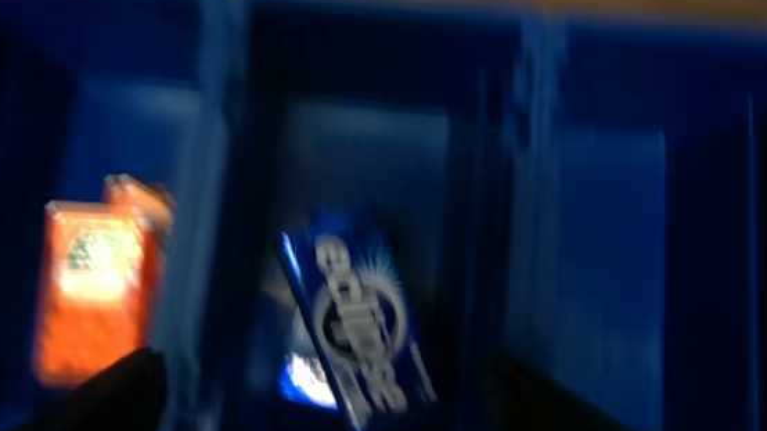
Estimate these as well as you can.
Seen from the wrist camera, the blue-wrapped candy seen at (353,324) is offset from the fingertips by 0.007 m to the right.
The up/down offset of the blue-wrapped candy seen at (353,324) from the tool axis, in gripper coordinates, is 0.035 m down.
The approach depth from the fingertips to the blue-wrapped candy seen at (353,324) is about 0.047 m.
